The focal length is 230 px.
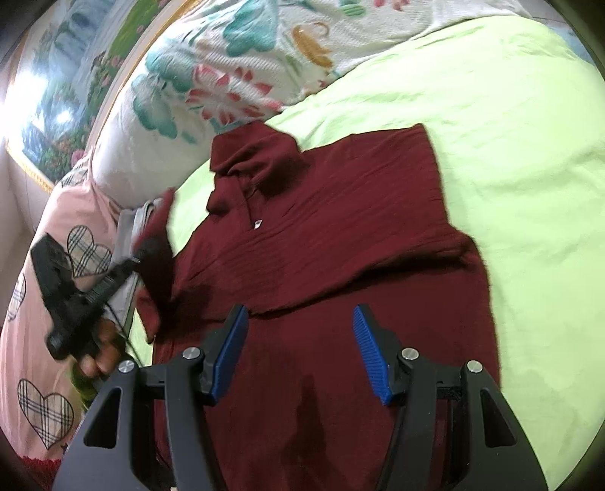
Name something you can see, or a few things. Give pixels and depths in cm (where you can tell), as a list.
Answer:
- quilt (227, 68): 38.8 cm
- sweater (325, 242): 22.5 cm
- bedsheet (511, 159)

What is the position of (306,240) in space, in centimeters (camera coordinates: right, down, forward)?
(0.9, -0.6, 24.6)

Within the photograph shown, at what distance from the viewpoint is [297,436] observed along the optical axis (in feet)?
0.408

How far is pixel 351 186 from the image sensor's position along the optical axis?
0.240 metres

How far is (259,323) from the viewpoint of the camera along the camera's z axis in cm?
22.0

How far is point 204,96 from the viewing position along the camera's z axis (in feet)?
1.418

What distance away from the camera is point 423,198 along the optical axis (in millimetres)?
166

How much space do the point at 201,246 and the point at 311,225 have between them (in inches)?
9.20

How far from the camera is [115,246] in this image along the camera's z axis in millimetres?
663

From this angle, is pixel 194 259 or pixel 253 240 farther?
pixel 194 259

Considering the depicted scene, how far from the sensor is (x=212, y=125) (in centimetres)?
49.8

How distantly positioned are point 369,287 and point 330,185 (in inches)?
5.78

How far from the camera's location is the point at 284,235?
0.276m

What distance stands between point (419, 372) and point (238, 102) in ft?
1.887

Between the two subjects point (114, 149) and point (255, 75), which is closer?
point (255, 75)

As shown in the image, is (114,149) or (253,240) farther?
(114,149)

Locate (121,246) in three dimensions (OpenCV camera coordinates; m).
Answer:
(-0.638, -0.001, 0.658)

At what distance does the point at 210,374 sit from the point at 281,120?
0.501m
